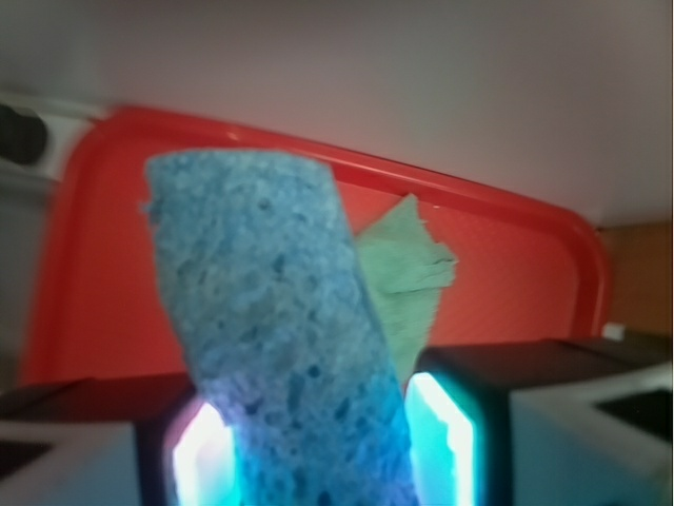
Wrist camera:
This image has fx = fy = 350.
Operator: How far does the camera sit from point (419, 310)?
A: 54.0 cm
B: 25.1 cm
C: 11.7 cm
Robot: B
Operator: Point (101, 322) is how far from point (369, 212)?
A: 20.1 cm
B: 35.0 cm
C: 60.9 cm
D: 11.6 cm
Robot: A
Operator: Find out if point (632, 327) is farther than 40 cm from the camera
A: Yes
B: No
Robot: B
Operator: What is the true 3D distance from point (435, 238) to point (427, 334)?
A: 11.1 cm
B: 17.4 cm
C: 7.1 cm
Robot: C
